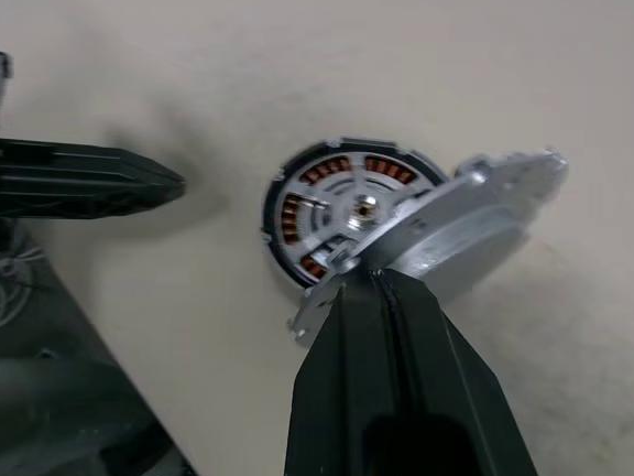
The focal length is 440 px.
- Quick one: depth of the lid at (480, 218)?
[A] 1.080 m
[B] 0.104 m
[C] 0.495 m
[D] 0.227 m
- B
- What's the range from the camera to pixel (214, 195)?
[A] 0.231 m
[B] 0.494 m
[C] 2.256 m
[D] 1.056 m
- A
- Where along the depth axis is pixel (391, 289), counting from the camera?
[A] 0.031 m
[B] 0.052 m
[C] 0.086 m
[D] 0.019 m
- C
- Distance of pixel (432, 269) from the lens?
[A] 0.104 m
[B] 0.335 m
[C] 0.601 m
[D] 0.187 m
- A
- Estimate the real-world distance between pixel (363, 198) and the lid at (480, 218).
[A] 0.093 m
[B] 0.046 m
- A
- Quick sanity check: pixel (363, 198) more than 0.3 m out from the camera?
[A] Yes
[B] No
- B
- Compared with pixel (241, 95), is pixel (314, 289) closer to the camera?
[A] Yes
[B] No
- A
